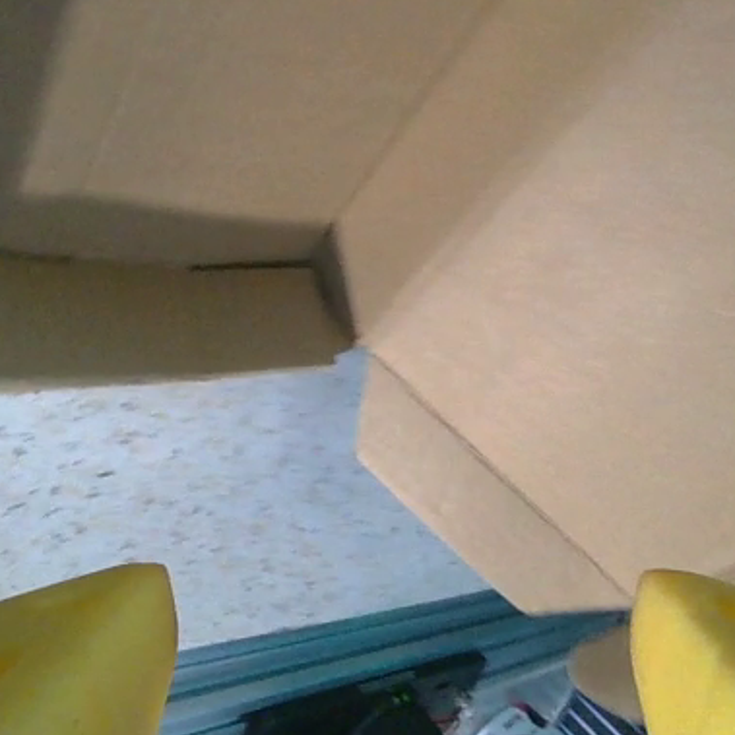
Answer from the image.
<question>What is the Euclidean distance from the gripper fingertips to the box at (631, 148)? Reply in plain English.</question>
<answer>The box at (631, 148) lies roughly 6.5 in from the fingertips.</answer>
